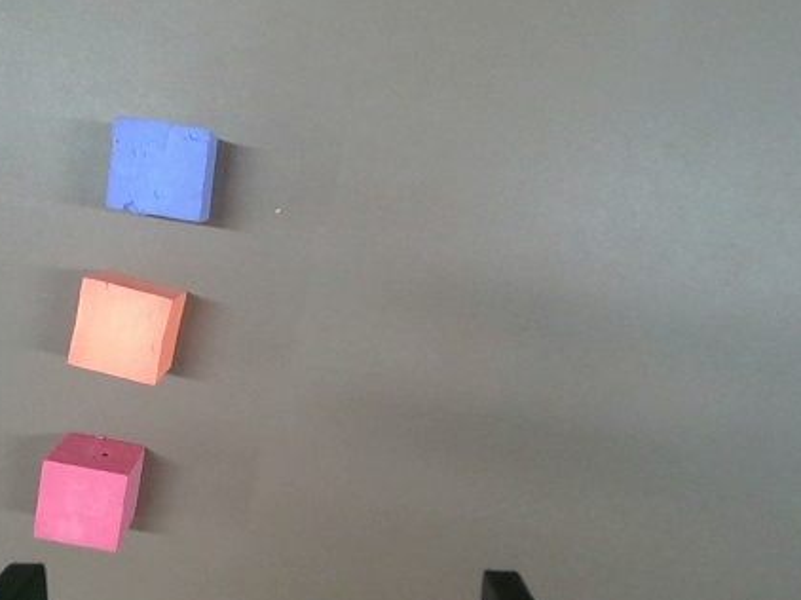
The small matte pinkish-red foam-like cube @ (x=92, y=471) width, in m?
about 0.065 metres

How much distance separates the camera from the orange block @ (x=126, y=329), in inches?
about 19.5 inches

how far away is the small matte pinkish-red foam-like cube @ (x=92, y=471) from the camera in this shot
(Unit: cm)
about 51.0 centimetres

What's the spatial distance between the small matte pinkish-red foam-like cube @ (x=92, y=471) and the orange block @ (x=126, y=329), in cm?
about 10.4 centimetres

